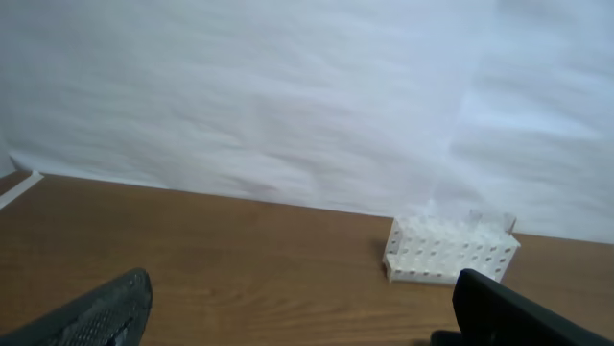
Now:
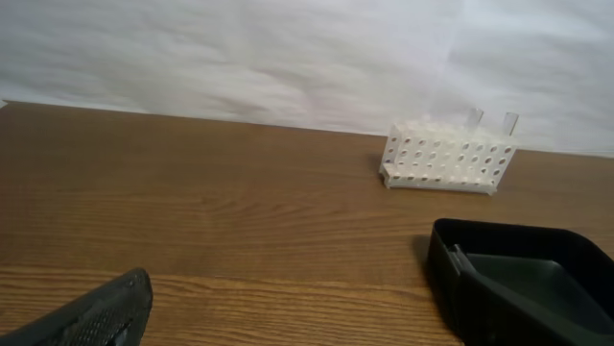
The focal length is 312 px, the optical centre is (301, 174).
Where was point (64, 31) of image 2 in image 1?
[100, 116]
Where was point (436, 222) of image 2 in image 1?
[433, 333]
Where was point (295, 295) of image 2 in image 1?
out of view
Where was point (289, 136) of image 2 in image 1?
[296, 217]
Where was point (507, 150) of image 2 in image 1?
[507, 250]
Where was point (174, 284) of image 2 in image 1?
out of view
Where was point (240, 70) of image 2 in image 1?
[253, 154]
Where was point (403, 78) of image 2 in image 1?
[406, 166]
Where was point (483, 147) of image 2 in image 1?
[482, 247]
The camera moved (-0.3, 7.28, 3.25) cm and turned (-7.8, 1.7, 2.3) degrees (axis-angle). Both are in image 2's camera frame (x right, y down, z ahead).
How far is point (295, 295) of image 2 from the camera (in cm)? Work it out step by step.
Match in image 1: out of view, so can't triangulate
Estimated depth ≈ 29.3 cm
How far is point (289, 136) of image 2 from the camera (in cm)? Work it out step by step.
Match in image 1: (296, 217)
Lens distortion: small
Corrected for the turn = (296, 217) rotated by (7.8, -1.7, -2.3) degrees = (288, 175)
Shift in y = 175 - 136 = 39 px
Pixels from centre = 175 - 174 = 1 px
Depth = (focal length * move down - pixels from centre * move ahead) / shift = (312 * 7.28 - 1 * 3.25) / 39 = (2271.36 - 3.25) / 39 = 2268.11 / 39 = 58.2 cm
